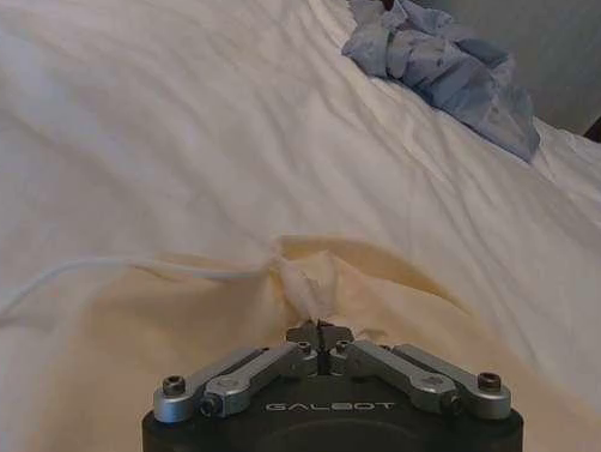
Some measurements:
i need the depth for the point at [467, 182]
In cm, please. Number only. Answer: 57.7
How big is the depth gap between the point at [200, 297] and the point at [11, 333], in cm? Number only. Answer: 5.7
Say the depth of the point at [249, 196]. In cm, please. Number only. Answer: 34.5
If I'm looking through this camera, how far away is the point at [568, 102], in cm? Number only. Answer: 321.8
